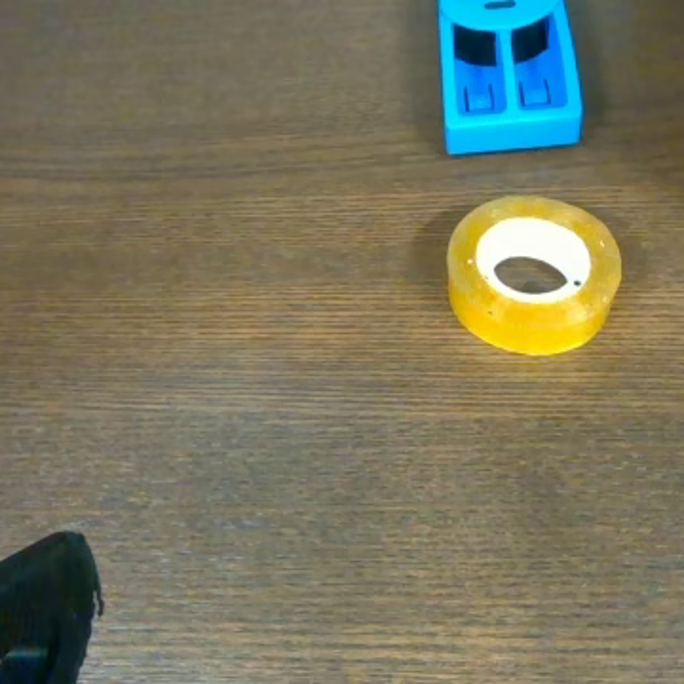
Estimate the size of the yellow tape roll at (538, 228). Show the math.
Real size ~ 5.5 cm
Edges: (449, 275), (620, 275)
Size in pixels = 620 - 449 = 171 px
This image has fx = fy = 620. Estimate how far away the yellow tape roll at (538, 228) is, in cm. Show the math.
Depth = focal length * real size / size in pixels = 620 * 5.5 / 171 = 19.9 cm
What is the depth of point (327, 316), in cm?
22.3
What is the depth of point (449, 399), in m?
0.203
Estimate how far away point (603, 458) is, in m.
0.189
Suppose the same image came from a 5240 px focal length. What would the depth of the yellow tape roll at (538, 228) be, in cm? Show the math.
Depth = focal length * real size / size in pixels = 5240 * 5.5 / 171 = 168.5 cm
